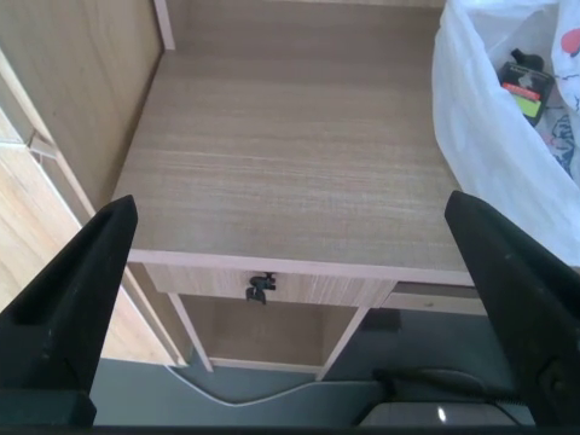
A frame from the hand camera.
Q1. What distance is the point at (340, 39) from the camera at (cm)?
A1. ~61.5cm

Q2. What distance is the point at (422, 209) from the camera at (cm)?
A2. ~44.5cm

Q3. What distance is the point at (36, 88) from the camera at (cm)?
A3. ~30.4cm

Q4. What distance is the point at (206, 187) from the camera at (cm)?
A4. ~43.7cm

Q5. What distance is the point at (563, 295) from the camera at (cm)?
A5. ~9.5cm

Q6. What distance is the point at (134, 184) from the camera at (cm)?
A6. ~43.2cm

